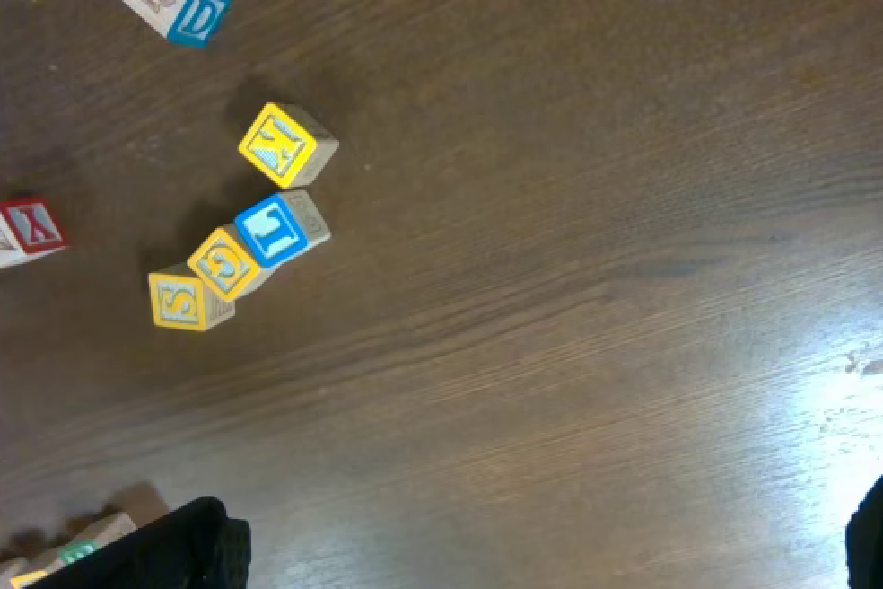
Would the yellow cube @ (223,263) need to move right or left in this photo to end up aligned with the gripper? Right
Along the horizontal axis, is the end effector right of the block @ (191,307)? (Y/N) Y
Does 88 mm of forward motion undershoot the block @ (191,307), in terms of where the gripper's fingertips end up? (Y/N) Y
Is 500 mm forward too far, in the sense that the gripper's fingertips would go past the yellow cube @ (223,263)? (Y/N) Y
